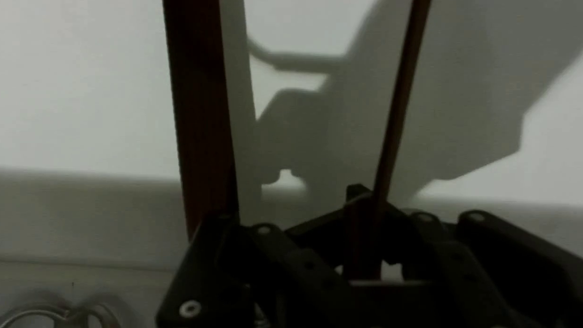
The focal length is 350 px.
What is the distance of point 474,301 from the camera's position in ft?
0.260

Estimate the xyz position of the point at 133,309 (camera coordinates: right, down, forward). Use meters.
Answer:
(-0.079, 0.073, 0.173)

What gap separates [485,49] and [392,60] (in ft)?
0.167

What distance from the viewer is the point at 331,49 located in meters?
0.188

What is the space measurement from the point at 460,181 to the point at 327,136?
0.078 m

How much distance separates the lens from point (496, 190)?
7.54 inches

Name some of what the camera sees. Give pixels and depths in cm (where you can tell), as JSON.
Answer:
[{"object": "curved silver metal hook", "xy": [69, 317], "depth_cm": 16.9}, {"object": "narrow brown leather strap", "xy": [399, 115]}]

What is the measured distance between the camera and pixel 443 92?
0.621 ft

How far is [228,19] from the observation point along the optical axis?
188mm

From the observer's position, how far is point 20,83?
0.623 feet

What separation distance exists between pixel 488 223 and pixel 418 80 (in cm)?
9.5

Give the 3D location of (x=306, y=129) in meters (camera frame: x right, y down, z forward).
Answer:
(0.008, -0.019, 0.190)

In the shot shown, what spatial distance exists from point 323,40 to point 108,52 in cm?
11.8

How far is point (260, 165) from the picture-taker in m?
0.191

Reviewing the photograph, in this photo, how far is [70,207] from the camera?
19.1 cm
